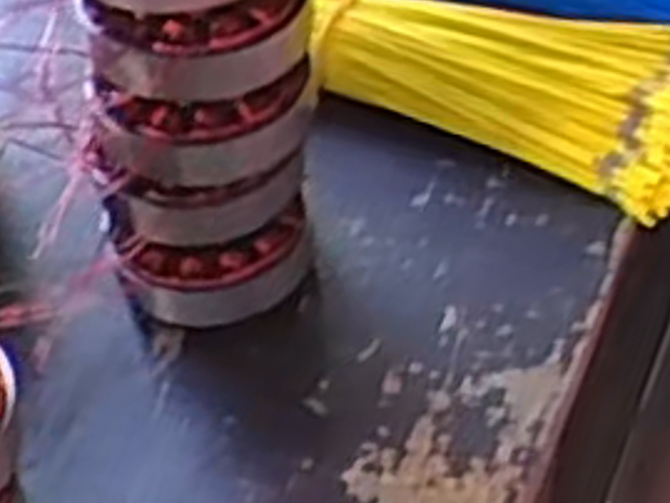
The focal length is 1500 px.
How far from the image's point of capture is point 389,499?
56.5cm

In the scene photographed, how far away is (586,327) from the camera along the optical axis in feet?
2.01

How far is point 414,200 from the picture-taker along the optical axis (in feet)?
2.21

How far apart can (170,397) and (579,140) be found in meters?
0.21

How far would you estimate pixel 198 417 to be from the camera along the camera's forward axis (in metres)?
0.59

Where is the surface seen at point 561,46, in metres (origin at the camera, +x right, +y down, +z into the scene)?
(0.102, -0.092, 0.681)

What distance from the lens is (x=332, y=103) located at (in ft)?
2.32

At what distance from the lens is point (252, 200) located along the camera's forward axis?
590 millimetres

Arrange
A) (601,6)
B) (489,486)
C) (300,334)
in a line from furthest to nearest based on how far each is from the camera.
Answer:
(601,6)
(300,334)
(489,486)

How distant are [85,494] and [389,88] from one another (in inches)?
9.35

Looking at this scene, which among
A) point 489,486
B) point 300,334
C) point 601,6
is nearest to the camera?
point 489,486

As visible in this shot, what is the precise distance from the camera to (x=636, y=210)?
0.65m

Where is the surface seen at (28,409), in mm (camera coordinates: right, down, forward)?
(-124, 64, 598)

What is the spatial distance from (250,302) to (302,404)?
48 mm

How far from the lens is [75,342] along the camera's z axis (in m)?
0.62

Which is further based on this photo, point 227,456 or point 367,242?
point 367,242

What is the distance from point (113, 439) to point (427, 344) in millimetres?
132

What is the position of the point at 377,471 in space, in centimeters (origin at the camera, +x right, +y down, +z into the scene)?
(1.6, 8.4, 57.3)

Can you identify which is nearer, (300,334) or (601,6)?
(300,334)

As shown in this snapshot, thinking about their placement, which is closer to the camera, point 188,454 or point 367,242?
point 188,454

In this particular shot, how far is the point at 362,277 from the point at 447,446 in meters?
0.10

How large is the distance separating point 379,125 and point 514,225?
8.8 centimetres

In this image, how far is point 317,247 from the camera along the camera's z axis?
2.140 ft
